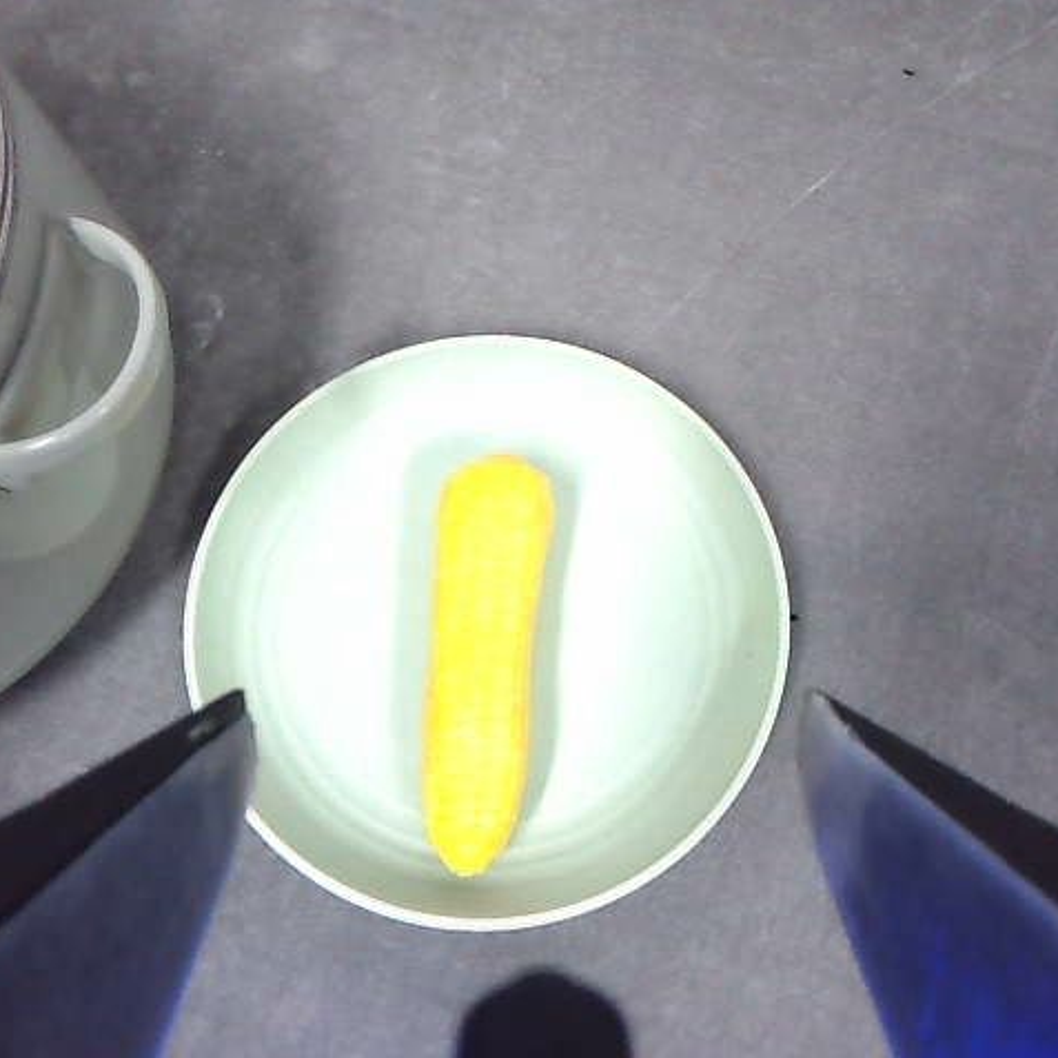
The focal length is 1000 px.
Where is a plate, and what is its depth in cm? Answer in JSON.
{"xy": [688, 546], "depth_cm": 35.5}
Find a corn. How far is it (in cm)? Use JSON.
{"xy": [484, 662], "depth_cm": 31.2}
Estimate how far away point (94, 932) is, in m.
0.090
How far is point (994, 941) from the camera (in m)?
0.089
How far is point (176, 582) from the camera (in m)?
0.362
